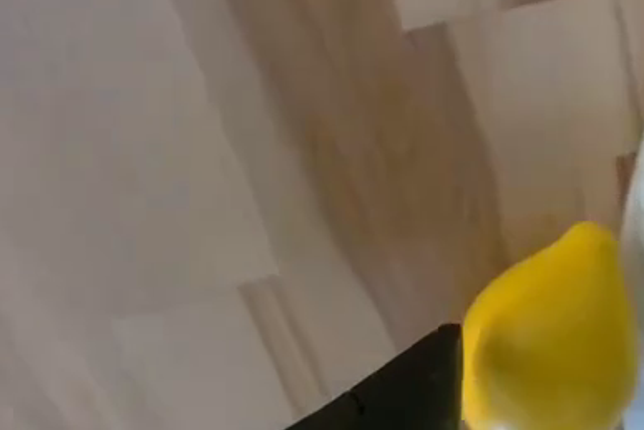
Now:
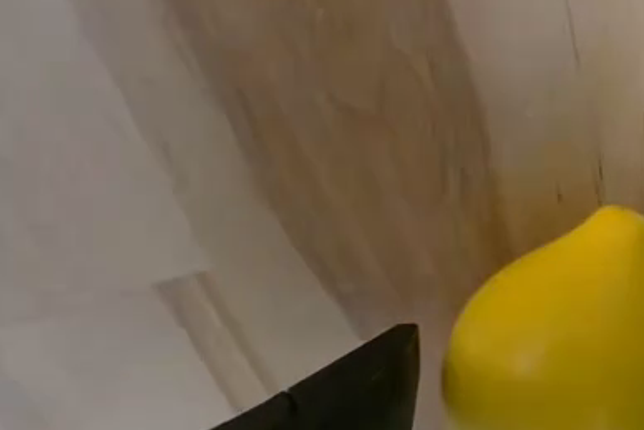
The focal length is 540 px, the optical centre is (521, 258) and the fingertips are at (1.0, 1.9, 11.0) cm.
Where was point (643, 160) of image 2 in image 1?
[614, 192]
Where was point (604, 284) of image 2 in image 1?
[576, 280]
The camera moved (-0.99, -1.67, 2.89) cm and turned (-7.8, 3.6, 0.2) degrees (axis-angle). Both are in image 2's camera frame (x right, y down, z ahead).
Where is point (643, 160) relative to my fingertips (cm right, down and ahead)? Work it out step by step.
In image 1: (614, 192)
Lens distortion: small
With the camera's turn undone = (614, 192) rotated by (7.8, -3.6, -0.2) degrees = (581, 116)
Disparity in x = 581 - 643 = -62 px
Pixels from centre = 581 - 521 = 60 px
Depth = (focal length * move right - pixels from centre * move ahead) / disparity = (540 * (-0.99) - 60 * 2.89) / (-62) = (-534.6 - 173.4) / (-62) = -708 / (-62) = 11.4 cm
Right of the camera = (x - centre x) * depth / focal length = (643 - 521) * 11.4 / 540 = 2.6 cm
Down from the camera = (y - centre y) * depth / focal length = (160 - 258) * 11.4 / 540 = -2.1 cm
Offset = (right, down, depth) - fingertips = (2.6, -2.1, 11.4) - (1.0, 1.9, 11.0) = (1.6, -4.0, 0.4) cm
Between the fingers? no
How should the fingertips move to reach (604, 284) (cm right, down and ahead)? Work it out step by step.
In image 1: (576, 280)
Lens distortion: small
With the camera's turn undone = (576, 280) rotated by (7.8, -3.6, -0.2) degrees = (542, 206)
Disparity in y = 206 - 284 = -78 px
Pixels from centre = 206 - 258 = -52 px
Depth = (focal length * move down - pixels from centre * move ahead) / disparity = (540 * (-1.67) - (-52) * 2.89) / (-78) = (-901.8 - (-150.28)) / (-78) = -751.52 / (-78) = 9.6 cm
Right of the camera = (x - centre x) * depth / focal length = (604 - 521) * 9.6 / 540 = 1.5 cm
Down from the camera = (y - centre y) * depth / focal length = (284 - 258) * 9.6 / 540 = 0.5 cm
Offset = (right, down, depth) - fingertips = (1.5, 0.5, 9.6) - (1.0, 1.9, 11.0) = (0.5, -1.4, -1.4) cm
Between the fingers? maybe
